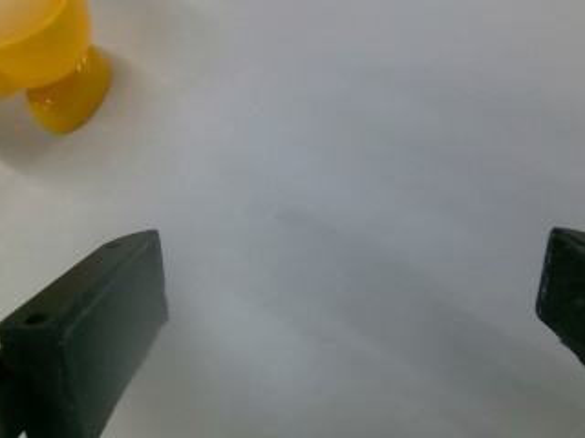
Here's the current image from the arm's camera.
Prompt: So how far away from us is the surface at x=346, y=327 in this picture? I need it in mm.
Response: 138mm

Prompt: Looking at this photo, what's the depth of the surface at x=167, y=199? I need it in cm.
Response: 17.3cm

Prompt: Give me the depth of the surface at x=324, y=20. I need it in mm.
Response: 202mm

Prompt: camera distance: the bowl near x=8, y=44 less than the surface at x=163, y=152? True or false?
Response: true

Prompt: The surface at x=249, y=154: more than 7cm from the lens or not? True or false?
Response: true

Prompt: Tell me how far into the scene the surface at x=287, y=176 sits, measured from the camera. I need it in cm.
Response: 16.7cm

